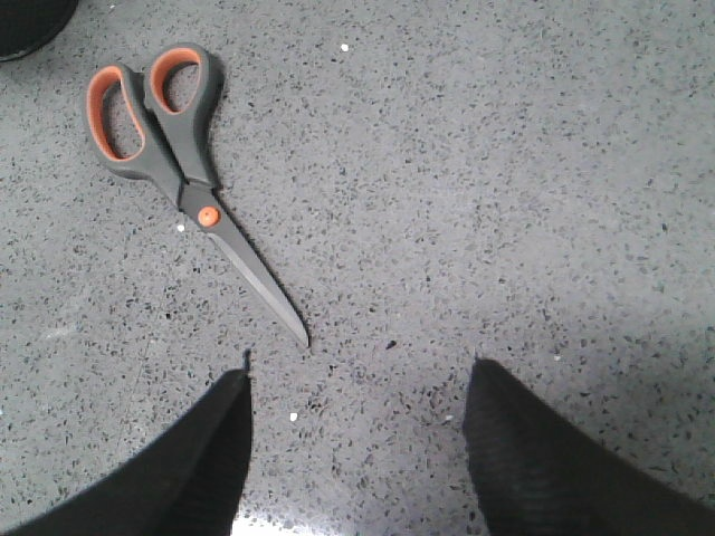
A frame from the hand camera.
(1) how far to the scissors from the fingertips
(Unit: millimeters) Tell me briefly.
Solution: About 205 millimetres from the scissors.
